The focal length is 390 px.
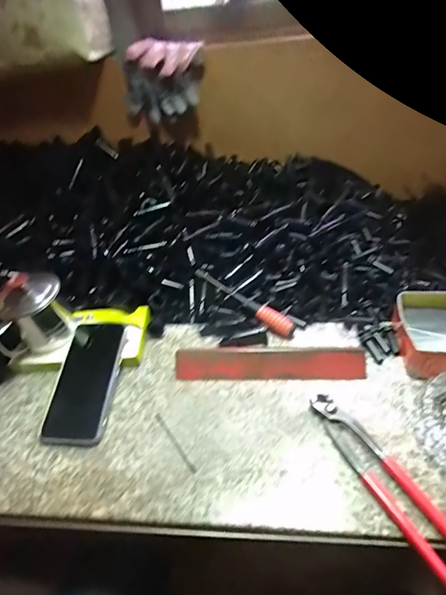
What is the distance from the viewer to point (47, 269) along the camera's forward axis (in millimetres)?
627

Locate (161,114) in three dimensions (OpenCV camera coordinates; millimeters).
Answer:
(-107, -319, 681)

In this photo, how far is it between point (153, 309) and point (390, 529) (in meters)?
0.383

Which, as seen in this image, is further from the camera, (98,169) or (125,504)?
(98,169)

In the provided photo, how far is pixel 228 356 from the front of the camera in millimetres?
494

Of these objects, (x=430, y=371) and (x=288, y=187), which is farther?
(x=288, y=187)

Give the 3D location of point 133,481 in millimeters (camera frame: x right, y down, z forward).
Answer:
(-93, 191, 407)

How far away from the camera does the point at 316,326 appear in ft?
1.759

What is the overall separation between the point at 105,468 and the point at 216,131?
581 millimetres

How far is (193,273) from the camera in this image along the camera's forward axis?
58.6 cm

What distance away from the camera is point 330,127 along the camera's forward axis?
29.12 inches

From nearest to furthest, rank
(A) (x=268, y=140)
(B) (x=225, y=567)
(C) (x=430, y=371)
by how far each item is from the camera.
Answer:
(C) (x=430, y=371), (A) (x=268, y=140), (B) (x=225, y=567)

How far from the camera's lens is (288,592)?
1.044m

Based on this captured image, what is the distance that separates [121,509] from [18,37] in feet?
2.133

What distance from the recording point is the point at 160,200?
639 millimetres

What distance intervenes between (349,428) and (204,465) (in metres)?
0.161

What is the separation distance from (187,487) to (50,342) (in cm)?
27.3

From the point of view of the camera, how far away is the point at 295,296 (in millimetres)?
555

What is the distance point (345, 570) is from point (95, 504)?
0.931 metres

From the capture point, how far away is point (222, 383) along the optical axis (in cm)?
48.7

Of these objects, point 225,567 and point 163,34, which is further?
point 225,567

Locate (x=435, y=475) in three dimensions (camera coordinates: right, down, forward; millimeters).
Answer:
(207, 174, 381)

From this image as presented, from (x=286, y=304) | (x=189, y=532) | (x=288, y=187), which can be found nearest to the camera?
(x=189, y=532)
